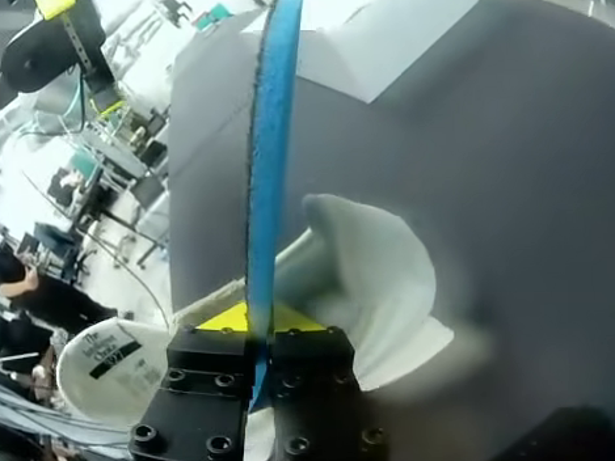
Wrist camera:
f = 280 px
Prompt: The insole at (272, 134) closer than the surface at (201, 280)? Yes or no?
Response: Yes.

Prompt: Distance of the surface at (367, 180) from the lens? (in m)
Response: About 0.250 m from the camera.

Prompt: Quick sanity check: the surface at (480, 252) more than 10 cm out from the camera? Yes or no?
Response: Yes.

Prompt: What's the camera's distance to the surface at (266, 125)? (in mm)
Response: Roughly 60 mm.

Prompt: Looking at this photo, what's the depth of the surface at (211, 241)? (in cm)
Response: Approximately 34.4 cm.

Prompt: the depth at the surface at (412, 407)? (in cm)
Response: The camera is 14.3 cm from the surface at (412, 407).

